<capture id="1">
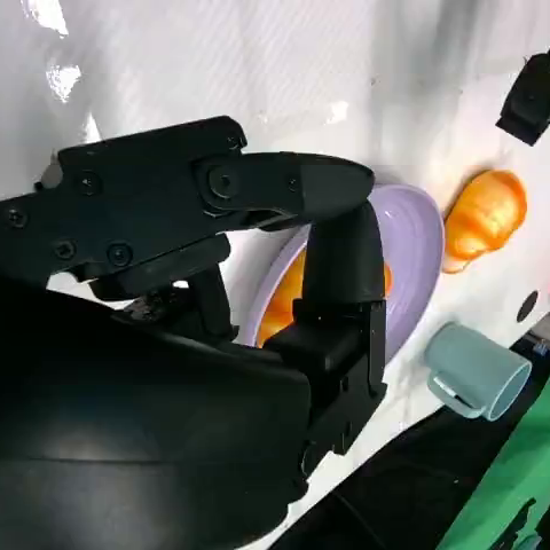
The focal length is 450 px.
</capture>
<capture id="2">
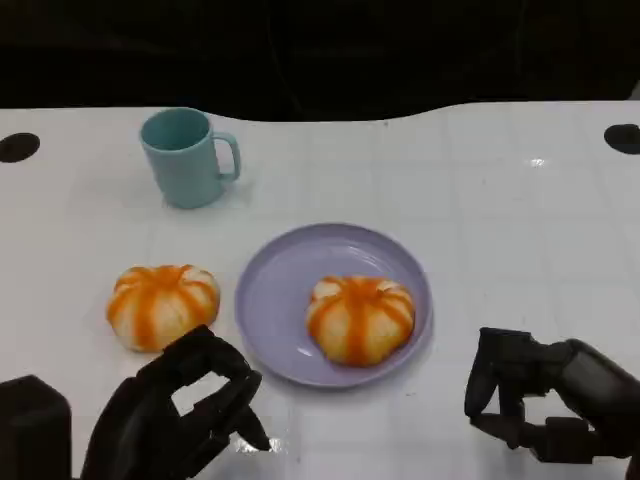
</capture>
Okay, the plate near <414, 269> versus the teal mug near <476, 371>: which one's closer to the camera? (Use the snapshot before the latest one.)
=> the plate
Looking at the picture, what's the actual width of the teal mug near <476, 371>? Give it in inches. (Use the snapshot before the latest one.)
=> 4.4 inches
